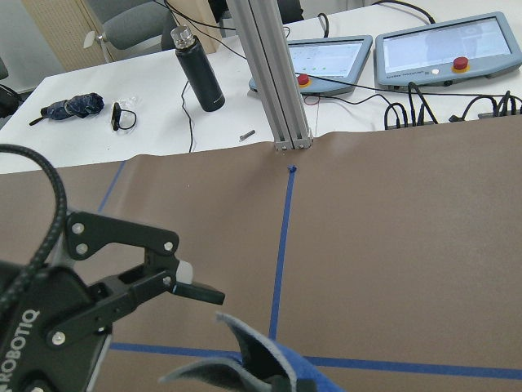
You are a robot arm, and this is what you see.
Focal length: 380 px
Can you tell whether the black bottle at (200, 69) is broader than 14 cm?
No
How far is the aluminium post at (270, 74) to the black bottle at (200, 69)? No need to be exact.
45 cm
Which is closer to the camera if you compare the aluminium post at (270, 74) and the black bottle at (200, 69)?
The aluminium post
